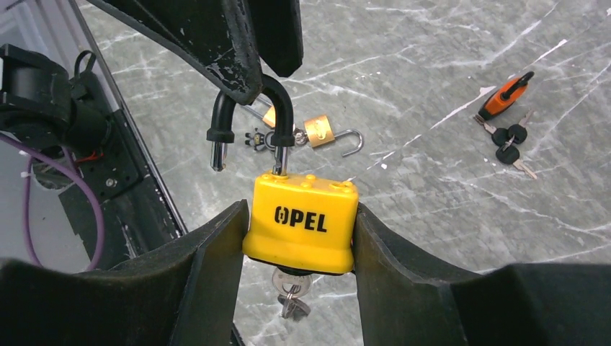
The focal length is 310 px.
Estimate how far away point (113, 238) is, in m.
0.404
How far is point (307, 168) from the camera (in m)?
0.400
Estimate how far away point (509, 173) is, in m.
0.370
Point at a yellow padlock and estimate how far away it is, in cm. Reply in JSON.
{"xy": [302, 231], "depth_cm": 12.8}
